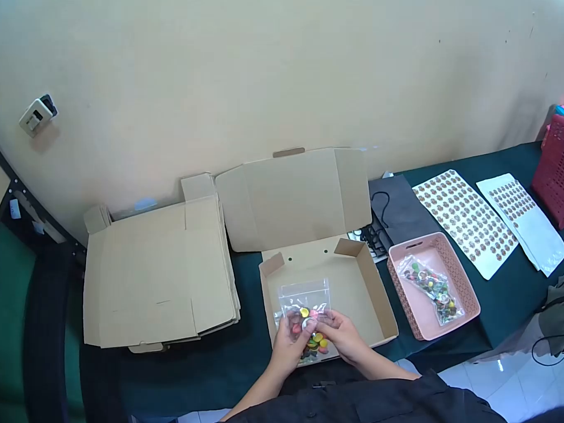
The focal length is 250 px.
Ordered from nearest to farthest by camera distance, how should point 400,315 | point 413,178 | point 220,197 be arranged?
point 400,315 < point 220,197 < point 413,178

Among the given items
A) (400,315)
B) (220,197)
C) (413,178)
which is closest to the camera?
(400,315)

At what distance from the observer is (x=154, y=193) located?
30.02 inches

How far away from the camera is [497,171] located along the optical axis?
0.964 metres

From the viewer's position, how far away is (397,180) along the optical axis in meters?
0.956

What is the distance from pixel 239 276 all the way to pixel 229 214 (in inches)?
7.91

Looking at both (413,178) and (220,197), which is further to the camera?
(413,178)

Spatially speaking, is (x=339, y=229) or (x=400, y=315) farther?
(x=339, y=229)

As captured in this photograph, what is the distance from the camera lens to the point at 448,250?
0.713 m

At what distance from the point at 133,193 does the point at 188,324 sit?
0.492 meters

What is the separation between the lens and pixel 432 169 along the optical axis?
3.262 feet

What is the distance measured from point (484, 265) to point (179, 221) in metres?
1.029

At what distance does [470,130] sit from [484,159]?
0.938 feet

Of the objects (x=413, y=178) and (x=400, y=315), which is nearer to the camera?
(x=400, y=315)

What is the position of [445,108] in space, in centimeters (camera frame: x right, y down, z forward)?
(62.8, -40.0, 77.1)

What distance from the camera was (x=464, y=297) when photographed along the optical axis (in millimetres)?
626

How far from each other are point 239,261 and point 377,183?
60.1cm

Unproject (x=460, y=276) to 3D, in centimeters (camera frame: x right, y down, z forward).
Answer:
(57.4, 21.7, 65.2)

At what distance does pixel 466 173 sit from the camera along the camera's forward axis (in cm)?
96.7

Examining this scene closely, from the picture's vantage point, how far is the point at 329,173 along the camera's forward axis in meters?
0.815

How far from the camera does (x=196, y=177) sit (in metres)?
0.745

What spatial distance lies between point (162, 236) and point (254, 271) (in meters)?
0.316

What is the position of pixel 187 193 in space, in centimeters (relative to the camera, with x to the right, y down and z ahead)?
(-28.8, -5.4, 73.7)
